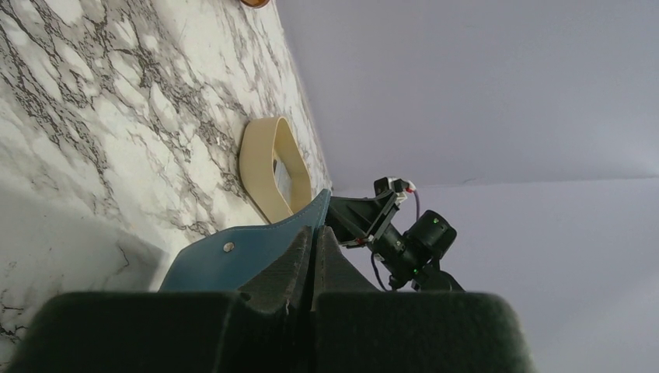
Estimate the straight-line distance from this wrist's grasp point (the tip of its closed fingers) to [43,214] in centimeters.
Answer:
13.6

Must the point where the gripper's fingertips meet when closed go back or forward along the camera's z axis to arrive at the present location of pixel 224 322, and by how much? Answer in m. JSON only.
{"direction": "back", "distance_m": 0.117}

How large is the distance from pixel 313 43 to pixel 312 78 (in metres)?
0.09

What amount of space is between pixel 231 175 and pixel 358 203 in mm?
217

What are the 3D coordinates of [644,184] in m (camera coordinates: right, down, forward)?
(0.837, -0.016, 0.894)

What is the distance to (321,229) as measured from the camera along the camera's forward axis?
0.14 metres

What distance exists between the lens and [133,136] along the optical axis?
0.22 meters

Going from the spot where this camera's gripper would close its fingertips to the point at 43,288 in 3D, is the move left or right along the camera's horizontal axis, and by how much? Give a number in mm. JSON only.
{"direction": "left", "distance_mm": 134}

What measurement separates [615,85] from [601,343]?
0.56 metres

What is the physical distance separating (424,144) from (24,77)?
80.3 centimetres

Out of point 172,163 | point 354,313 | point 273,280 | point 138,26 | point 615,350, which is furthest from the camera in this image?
point 615,350

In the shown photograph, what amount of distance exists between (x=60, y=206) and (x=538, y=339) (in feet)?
3.01

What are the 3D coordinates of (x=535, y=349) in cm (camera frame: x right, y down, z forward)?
(46.0, 36.2, 75.8)

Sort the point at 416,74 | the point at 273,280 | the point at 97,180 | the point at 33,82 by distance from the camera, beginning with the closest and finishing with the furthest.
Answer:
the point at 273,280 < the point at 33,82 < the point at 97,180 < the point at 416,74

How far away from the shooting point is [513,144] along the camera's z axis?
0.83m

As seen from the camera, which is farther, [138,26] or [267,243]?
[138,26]

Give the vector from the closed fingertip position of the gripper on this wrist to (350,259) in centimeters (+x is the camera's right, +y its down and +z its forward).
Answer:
(5.6, 17.8, 80.6)

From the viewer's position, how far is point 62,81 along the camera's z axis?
0.18 m

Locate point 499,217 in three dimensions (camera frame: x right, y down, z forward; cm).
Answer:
(46.2, 7.6, 92.9)

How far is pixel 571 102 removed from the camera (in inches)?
27.88

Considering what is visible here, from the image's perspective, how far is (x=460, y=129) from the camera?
2.635ft

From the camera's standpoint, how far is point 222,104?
35.2 centimetres

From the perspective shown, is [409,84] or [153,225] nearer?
[153,225]

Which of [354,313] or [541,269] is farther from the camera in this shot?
[541,269]

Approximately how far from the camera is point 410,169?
0.95 metres

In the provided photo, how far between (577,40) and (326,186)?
0.63 m

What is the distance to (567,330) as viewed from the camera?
2.505 ft
